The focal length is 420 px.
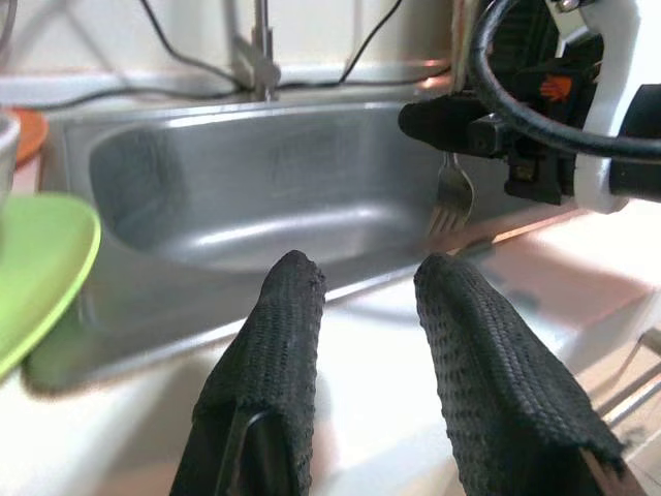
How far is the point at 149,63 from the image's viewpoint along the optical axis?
1.775ft

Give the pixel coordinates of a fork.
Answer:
(450, 196)

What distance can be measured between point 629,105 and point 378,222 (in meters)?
0.517

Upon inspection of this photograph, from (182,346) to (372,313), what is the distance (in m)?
0.081

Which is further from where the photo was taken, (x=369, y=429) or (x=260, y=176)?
(x=260, y=176)

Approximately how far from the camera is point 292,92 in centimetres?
61.9

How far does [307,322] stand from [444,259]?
0.035m

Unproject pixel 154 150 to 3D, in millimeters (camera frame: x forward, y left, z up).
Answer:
(468, 204, 109)

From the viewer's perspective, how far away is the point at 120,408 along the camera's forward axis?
0.449 feet

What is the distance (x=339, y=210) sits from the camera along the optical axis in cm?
65.7

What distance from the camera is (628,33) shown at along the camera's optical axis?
0.473ft

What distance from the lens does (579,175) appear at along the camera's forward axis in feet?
0.537

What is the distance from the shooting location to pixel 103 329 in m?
0.165

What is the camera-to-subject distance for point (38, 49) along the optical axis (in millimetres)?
479

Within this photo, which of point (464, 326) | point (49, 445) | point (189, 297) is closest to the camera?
point (464, 326)

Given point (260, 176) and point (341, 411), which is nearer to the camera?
point (341, 411)

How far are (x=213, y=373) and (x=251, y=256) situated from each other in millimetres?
508

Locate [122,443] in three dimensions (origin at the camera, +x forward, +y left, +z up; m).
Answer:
(0.127, 0.066, -0.061)
